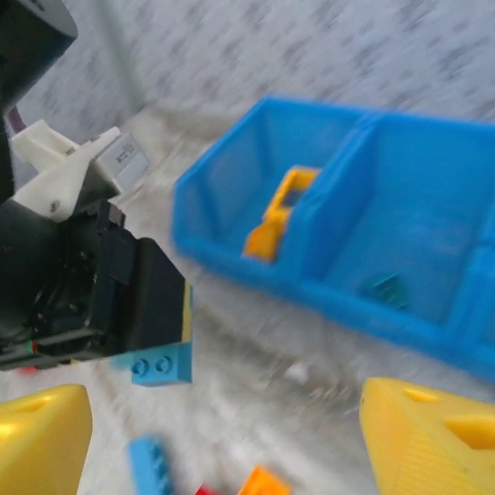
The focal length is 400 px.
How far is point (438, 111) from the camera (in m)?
0.586
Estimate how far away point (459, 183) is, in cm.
45.5
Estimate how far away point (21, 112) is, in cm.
68.5
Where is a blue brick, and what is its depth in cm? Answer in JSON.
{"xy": [151, 473], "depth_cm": 32.1}
